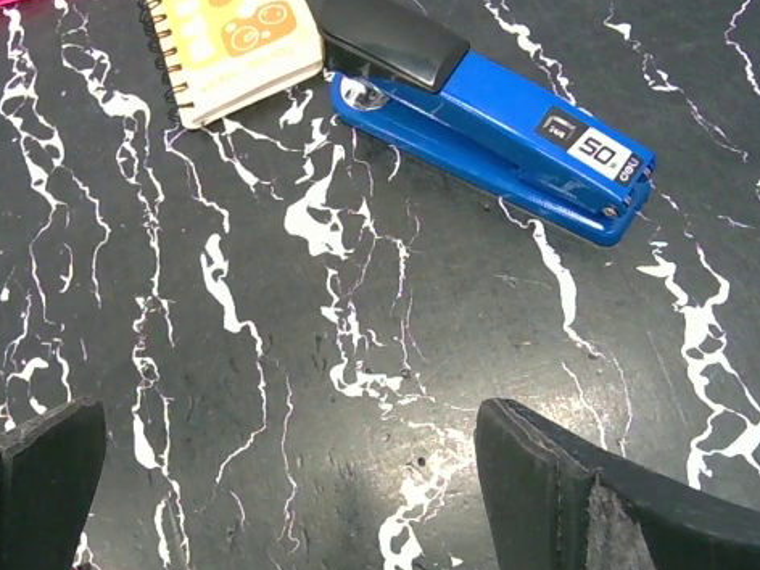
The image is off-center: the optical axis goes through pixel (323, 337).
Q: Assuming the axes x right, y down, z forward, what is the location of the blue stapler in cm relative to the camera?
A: (3.5, -9.8, 24.7)
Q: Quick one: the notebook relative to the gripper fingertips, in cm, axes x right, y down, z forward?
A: (-4.2, -18.9, 18.2)
